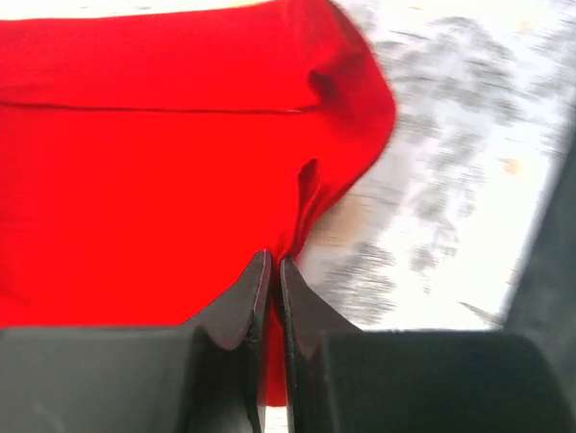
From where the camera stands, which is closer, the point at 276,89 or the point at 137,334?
the point at 137,334

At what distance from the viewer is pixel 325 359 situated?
0.041 m

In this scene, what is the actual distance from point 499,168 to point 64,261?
290 mm

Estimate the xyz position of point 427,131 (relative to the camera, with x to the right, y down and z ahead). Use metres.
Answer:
(0.087, -0.053, 0.239)

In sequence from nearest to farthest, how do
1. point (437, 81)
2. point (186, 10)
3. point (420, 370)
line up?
point (420, 370), point (437, 81), point (186, 10)

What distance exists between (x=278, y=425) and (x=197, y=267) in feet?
0.347

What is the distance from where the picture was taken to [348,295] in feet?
0.735

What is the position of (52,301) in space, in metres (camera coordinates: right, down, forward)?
(-0.163, 0.059, 0.253)

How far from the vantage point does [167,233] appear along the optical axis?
251mm

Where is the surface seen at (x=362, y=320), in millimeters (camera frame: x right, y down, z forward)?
(43, 61, 220)

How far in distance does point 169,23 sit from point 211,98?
77mm

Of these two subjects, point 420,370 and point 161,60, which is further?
point 161,60

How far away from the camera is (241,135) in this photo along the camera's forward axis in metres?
0.260

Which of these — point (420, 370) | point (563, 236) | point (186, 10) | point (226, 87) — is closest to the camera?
point (420, 370)

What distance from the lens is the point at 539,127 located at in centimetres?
22.8

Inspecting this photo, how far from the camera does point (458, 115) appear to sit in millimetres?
237

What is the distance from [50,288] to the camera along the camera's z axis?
255 millimetres

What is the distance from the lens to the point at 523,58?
0.239 m

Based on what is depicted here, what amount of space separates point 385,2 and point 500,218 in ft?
0.548

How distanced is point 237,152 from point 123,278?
0.115 meters

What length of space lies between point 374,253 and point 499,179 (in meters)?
0.086

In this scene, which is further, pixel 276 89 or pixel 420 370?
pixel 276 89

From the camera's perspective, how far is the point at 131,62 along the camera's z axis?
0.285 m
